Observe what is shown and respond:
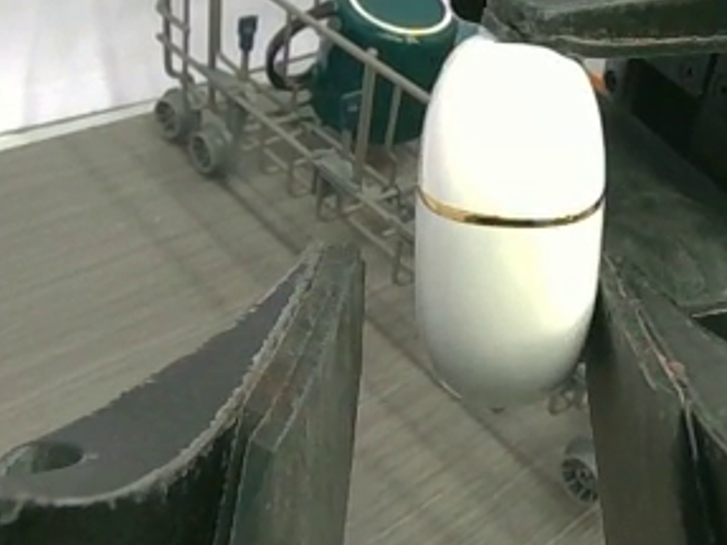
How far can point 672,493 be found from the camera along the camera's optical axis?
7.9 cm

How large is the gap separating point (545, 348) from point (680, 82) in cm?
11.2

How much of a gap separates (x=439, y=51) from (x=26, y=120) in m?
0.297

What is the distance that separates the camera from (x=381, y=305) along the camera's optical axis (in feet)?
1.939

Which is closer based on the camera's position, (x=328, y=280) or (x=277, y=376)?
(x=277, y=376)

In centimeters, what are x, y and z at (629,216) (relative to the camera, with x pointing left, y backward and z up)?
(-5.0, -18.3, 1.0)

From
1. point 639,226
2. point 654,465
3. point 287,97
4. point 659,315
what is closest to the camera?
point 654,465

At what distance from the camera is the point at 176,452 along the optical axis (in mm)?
78

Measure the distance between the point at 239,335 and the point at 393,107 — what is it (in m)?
0.532

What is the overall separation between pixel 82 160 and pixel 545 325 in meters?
0.596

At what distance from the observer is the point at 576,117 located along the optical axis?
11.6 cm

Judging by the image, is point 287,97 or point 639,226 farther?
point 287,97

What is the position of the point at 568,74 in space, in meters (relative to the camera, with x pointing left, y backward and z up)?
(-0.025, -0.119, 0.024)

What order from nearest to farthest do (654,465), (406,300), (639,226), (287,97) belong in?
(654,465) → (639,226) → (406,300) → (287,97)

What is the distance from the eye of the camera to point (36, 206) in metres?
0.629

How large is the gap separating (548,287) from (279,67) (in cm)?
56.1

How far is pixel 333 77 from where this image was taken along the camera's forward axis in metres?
0.645

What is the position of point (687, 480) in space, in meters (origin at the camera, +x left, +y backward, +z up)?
(-0.024, -0.074, -0.016)

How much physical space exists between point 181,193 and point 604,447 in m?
0.554

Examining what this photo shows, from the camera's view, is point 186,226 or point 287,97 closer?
point 186,226

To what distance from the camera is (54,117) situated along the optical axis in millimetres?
727

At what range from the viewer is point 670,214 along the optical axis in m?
0.187

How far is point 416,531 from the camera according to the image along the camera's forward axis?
47.5 centimetres
